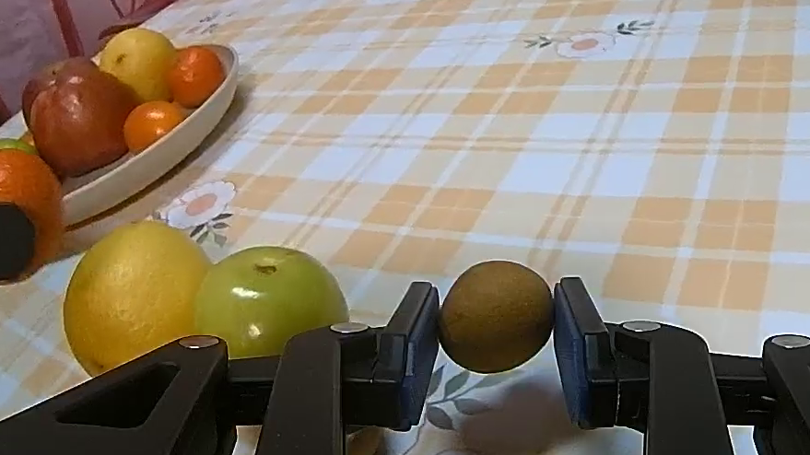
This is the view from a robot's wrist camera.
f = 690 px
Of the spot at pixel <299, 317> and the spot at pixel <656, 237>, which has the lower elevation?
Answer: The spot at pixel <656, 237> is lower.
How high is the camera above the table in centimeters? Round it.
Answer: It's 15 centimeters up.
